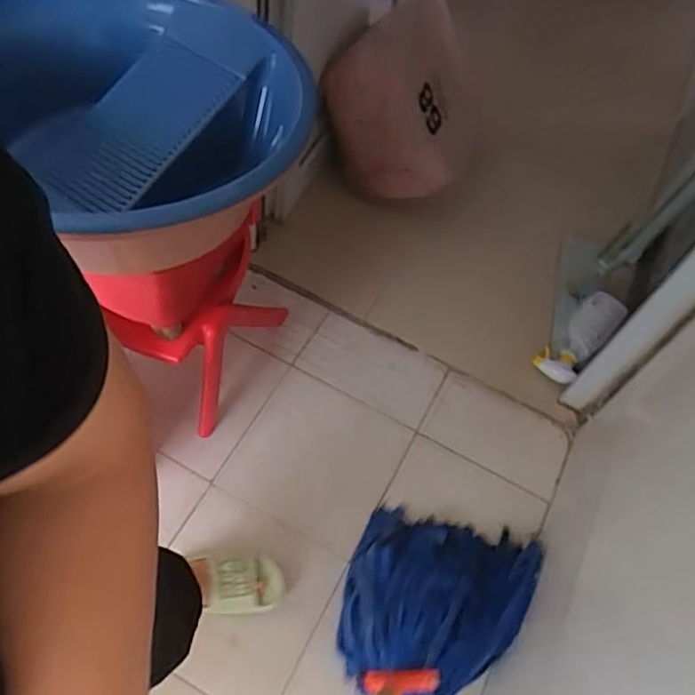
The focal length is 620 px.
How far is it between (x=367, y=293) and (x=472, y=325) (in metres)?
0.330

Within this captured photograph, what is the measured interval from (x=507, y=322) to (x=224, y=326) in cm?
98.6

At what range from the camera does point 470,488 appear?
1268mm

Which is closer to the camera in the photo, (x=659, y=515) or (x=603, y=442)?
(x=659, y=515)

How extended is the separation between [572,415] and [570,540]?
0.887ft

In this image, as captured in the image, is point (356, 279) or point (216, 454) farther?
point (356, 279)

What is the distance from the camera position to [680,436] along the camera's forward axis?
1.152m

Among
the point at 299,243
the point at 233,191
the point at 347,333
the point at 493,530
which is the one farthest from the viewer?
the point at 299,243

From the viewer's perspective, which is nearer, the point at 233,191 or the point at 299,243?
the point at 233,191

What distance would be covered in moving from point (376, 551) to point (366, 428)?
26.9cm

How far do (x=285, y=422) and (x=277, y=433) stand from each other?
0.028 meters

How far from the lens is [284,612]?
1102 millimetres

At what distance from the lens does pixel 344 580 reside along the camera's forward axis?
3.652ft

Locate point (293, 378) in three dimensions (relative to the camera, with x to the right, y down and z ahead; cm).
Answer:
(-11.7, 6.7, 135.9)

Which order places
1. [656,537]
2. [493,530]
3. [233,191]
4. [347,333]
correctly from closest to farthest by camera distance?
[233,191], [656,537], [493,530], [347,333]

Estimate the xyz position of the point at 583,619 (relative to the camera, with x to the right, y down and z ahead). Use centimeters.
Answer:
(41.2, 47.5, 109.0)

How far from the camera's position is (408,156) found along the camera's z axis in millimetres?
1488

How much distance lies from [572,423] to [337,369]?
0.524 meters

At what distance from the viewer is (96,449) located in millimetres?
273

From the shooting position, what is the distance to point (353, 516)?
120.1cm

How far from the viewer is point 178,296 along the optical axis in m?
0.953

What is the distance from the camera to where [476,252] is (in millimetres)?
1719

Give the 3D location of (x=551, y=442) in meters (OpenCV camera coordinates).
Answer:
(0.435, 0.202, 1.332)
